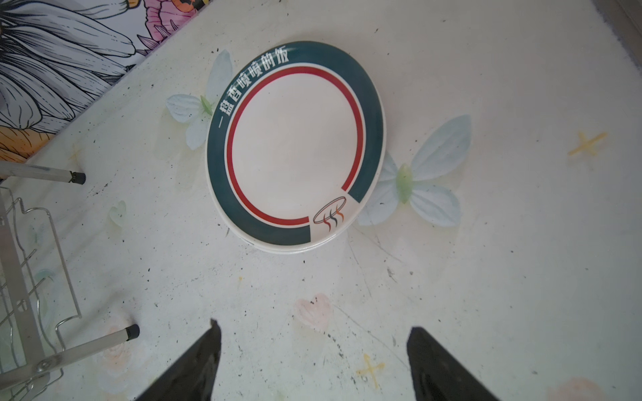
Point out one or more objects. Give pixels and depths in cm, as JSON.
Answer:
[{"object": "table", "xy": [486, 278], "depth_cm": 17.5}]

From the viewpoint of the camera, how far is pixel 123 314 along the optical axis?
0.294m

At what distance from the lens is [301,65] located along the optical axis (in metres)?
0.213

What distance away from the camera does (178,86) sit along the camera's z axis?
0.942 ft

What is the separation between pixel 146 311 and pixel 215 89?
269 millimetres

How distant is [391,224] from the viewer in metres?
0.198

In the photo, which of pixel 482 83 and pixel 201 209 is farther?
pixel 201 209

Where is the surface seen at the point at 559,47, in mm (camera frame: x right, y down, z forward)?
(184, -116, 169)

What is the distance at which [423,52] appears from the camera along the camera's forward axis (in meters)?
0.199

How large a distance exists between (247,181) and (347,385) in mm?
205

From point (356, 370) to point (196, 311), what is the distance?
0.185m

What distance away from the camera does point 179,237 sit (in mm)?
272

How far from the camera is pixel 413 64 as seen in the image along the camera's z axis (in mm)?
201

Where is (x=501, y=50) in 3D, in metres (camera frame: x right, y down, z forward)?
(0.150, -0.122, 0.181)

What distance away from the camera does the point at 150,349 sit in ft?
0.906

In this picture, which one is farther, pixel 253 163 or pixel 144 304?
pixel 144 304

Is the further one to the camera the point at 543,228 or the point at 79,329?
the point at 79,329

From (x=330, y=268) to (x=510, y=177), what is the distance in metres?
0.161
